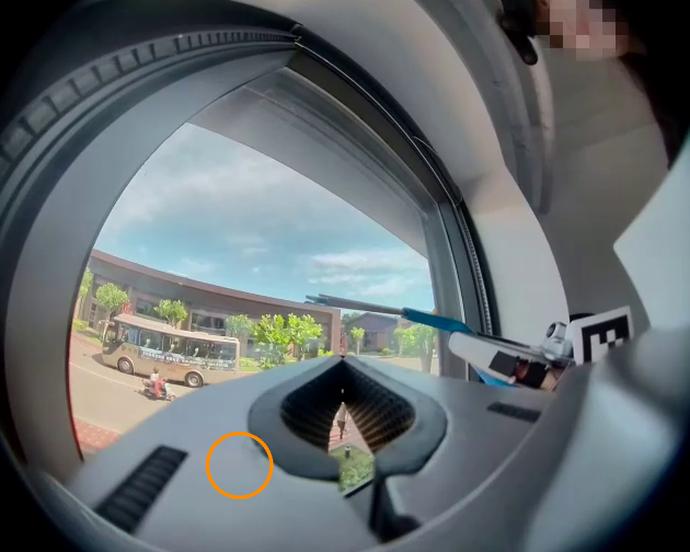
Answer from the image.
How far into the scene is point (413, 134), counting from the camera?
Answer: 374 millimetres.
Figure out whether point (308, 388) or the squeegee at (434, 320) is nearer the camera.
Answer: Point (308, 388).
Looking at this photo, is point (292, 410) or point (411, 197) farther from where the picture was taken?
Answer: Point (411, 197).
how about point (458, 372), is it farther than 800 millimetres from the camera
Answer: No.
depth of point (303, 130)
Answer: 351 millimetres.
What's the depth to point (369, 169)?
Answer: 497 millimetres.
